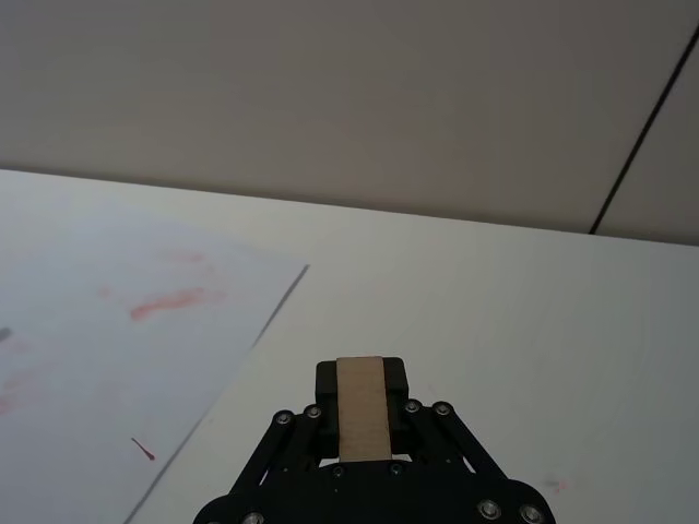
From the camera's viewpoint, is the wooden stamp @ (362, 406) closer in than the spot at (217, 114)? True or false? True.
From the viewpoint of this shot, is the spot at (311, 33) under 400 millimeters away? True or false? True.
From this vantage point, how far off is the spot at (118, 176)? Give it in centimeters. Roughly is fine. 46 centimeters.
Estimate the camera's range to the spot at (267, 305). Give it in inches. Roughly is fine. 13 inches.
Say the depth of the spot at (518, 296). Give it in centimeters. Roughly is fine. 33 centimeters.
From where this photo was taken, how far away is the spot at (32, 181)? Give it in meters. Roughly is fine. 0.44 meters.
